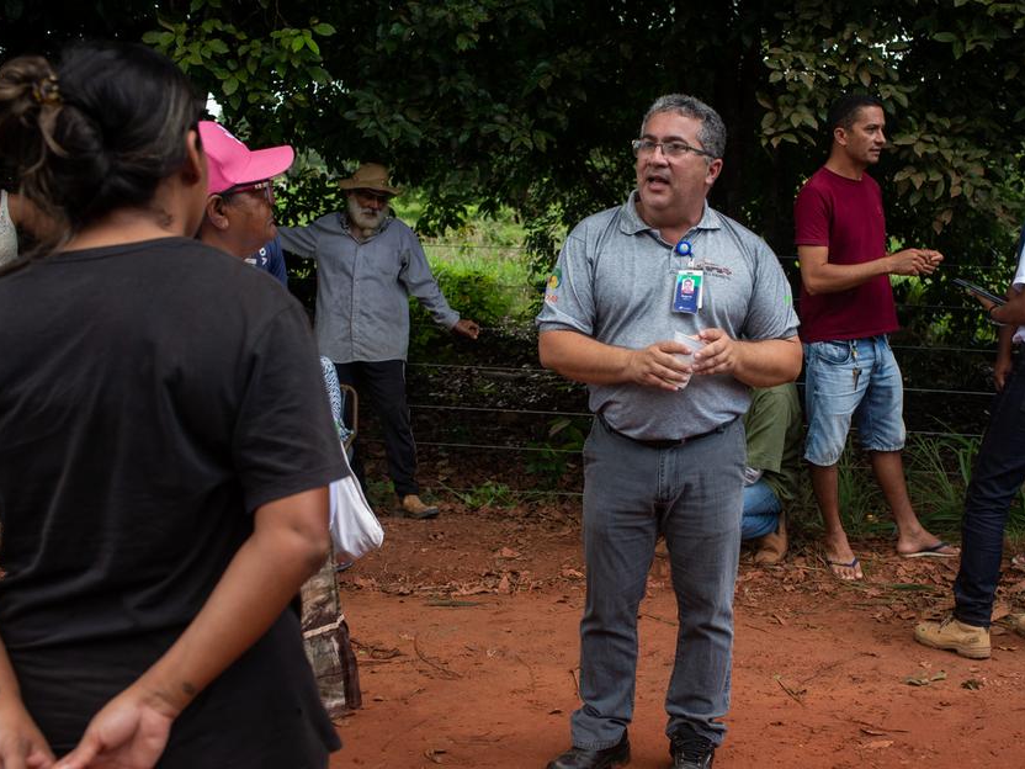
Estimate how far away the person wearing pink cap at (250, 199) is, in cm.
330.9
